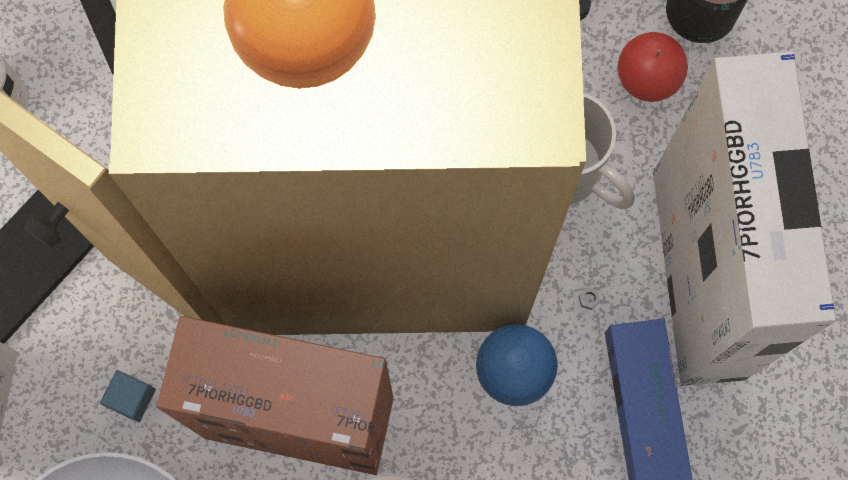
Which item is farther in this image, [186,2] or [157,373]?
[157,373]

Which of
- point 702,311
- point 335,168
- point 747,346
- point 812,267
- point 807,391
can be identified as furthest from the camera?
point 807,391

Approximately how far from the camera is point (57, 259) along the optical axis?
3.965 feet

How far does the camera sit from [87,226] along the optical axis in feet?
3.282

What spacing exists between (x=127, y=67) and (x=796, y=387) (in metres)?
0.681

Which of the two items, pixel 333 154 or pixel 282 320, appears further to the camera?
pixel 282 320

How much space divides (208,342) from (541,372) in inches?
11.38

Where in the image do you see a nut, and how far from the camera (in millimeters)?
(591, 292), 1201 millimeters

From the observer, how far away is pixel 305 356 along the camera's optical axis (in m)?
0.976

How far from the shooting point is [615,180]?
1.147 meters

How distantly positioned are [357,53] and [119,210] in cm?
17.6

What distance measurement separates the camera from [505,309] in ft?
3.624

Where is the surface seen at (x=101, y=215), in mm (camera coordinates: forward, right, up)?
(828, -188, 14)

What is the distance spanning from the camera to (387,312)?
1109 millimetres

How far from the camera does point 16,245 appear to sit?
47.70 inches

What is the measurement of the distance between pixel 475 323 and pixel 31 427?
1.248ft

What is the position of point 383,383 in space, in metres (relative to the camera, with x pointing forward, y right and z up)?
(1.008, -0.029, -0.102)

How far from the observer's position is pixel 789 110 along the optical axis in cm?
95.5
